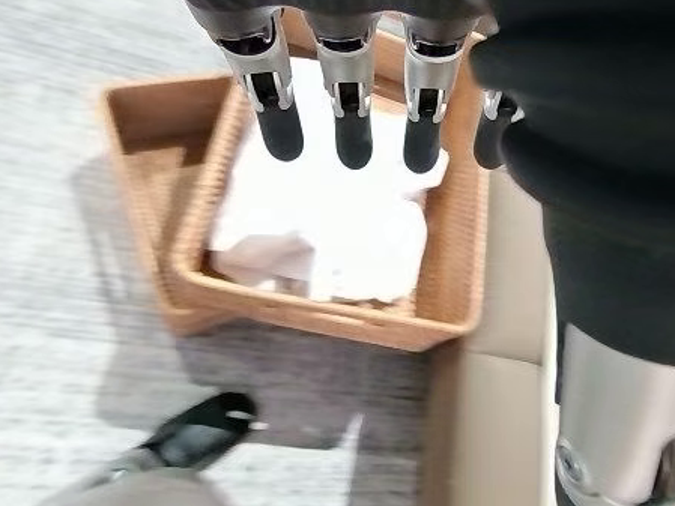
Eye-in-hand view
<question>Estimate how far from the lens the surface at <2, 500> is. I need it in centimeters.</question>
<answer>That's 49.5 cm.</answer>
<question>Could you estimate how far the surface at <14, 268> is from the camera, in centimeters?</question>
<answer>It's 56.5 cm away.</answer>
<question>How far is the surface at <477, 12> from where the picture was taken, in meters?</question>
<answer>Depth: 0.094 m.</answer>
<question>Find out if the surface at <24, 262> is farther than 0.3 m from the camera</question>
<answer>yes</answer>
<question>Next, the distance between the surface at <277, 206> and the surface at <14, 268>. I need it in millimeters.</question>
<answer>They're about 349 mm apart.</answer>
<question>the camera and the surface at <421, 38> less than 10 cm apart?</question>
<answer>no</answer>
